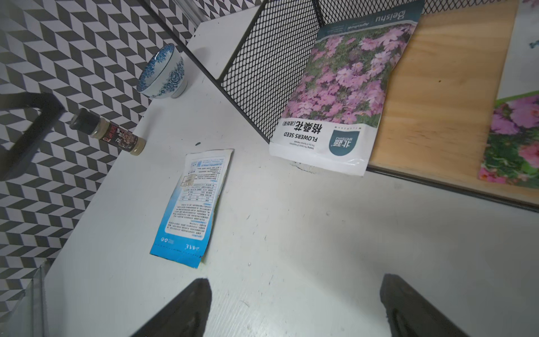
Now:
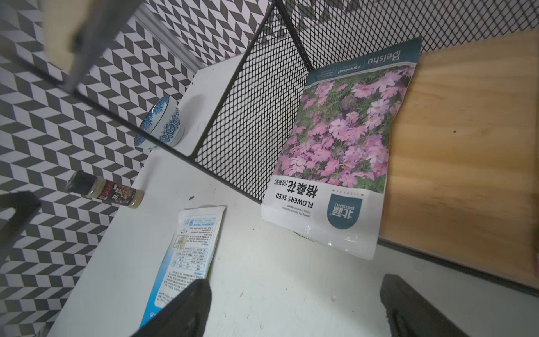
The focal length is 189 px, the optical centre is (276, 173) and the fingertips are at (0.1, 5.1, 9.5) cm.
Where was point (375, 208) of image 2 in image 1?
[369, 139]
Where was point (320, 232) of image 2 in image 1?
[321, 160]
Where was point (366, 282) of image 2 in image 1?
[355, 200]
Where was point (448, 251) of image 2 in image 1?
[420, 168]
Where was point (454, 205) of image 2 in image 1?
[430, 136]
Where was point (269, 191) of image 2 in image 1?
[277, 131]
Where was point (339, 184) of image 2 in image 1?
[341, 122]
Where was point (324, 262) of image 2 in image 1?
[321, 188]
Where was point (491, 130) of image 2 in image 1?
[468, 80]
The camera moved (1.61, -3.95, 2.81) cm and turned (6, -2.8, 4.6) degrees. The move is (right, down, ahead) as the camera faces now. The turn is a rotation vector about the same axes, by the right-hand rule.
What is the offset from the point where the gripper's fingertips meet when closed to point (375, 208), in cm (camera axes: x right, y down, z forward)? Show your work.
Match in image 1: (369, 139)
Lens distortion: small, but non-square pixels can throw off triangulation
Depth ≈ 13.7 cm
Right of the camera = (x - centre x) * depth / focal length = (375 - 276) * 13.7 / 189 = 7.2 cm
Down from the camera = (y - centre y) * depth / focal length = (208 - 173) * 13.7 / 189 = 2.5 cm
From the fingertips = (right, down, depth) - fingertips = (7.2, 2.5, 13.7) - (0.1, 5.1, 9.5) = (7.1, -2.6, 4.2) cm
Between the fingers? no
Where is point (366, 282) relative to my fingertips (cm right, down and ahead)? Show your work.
Match in image 1: (355, 200)
Lens distortion: small, but non-square pixels can throw off triangulation
Depth ≈ 13.1 cm
Right of the camera ≈ 6.2 cm
Down from the camera ≈ 7.0 cm
From the fingertips = (right, down, depth) - fingertips = (6.2, 7.0, 13.1) - (0.1, 5.1, 9.5) = (6.1, 1.9, 3.6) cm
Between the fingers? no
